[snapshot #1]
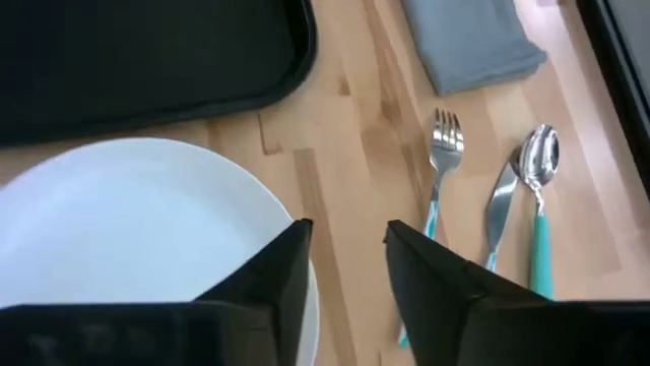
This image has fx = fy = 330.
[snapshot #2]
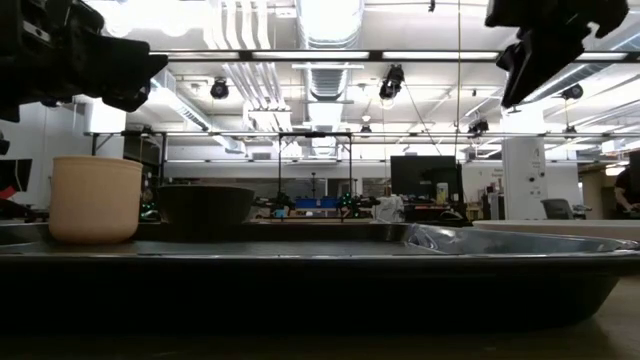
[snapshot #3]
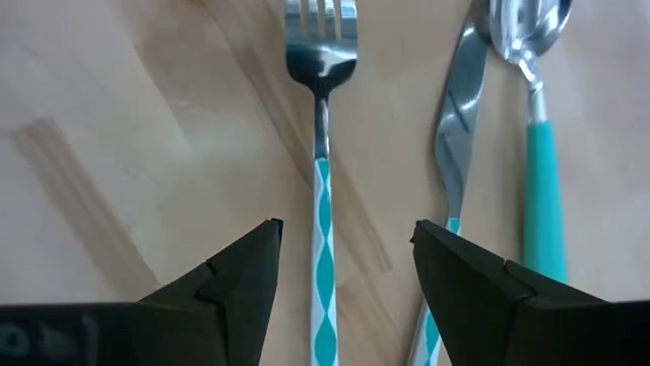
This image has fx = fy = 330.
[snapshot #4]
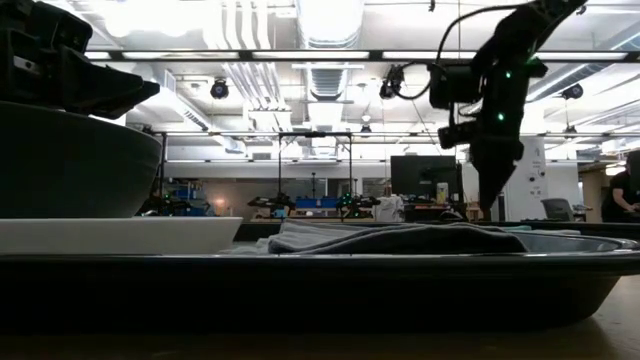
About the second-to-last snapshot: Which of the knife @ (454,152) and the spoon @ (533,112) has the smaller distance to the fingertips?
The knife
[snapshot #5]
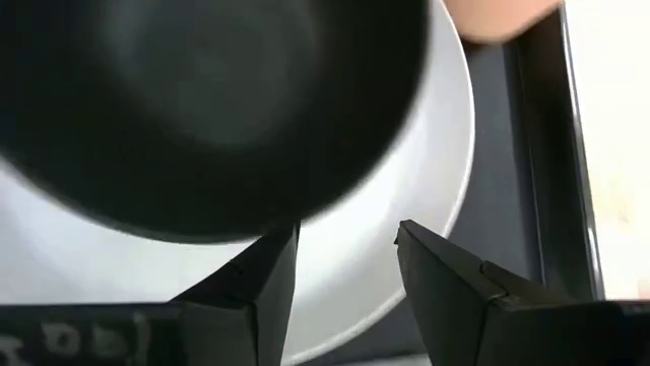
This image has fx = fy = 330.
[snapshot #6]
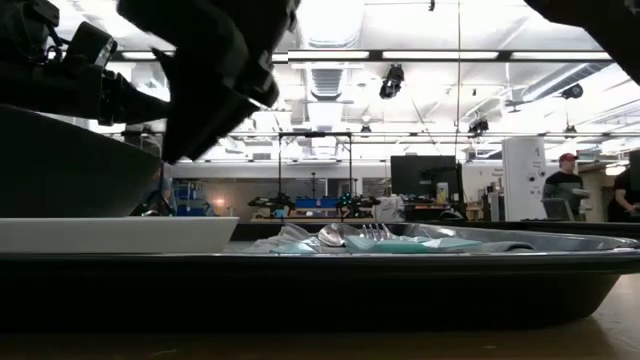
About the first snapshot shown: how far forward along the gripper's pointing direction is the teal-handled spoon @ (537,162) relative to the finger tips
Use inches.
7.9 inches
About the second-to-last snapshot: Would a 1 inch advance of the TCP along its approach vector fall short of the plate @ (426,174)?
Yes
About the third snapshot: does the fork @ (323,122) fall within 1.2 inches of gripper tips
No
